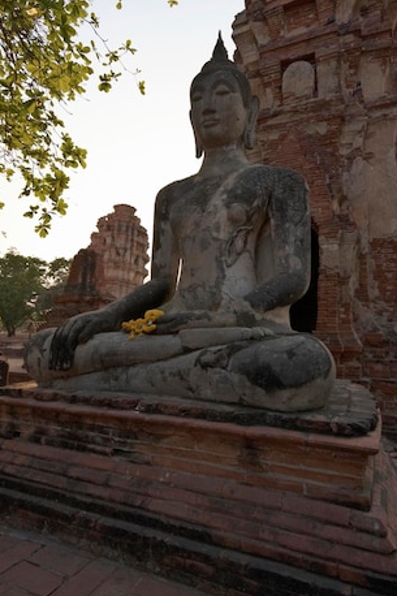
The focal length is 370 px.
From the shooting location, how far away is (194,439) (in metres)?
2.15

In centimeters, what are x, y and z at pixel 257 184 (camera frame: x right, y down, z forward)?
(48, -93, 298)

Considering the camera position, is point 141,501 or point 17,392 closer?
point 141,501

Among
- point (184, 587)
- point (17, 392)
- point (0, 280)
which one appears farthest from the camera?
point (0, 280)

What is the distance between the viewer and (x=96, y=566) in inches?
76.1

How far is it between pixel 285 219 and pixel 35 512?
8.41ft

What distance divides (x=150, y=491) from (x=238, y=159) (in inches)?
107

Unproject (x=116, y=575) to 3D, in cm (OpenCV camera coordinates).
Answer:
(-39, 133, 187)

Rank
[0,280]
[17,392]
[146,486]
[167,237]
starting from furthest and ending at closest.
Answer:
[0,280], [167,237], [17,392], [146,486]

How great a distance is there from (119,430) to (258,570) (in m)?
1.10

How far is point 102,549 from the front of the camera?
79.6 inches

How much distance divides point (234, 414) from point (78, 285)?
316 inches

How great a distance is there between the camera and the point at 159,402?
2318 millimetres

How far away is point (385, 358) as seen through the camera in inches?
239

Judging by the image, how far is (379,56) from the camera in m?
6.73

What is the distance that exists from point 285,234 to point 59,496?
7.58 ft

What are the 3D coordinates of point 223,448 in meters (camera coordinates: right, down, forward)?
(0.14, 0.81, 2.07)

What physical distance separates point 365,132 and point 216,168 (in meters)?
4.81

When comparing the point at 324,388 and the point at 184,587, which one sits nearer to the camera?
the point at 184,587

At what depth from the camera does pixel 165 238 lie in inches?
139

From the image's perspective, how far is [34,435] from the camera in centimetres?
269

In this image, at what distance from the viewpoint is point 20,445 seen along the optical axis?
104 inches

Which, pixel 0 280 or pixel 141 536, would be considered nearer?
pixel 141 536
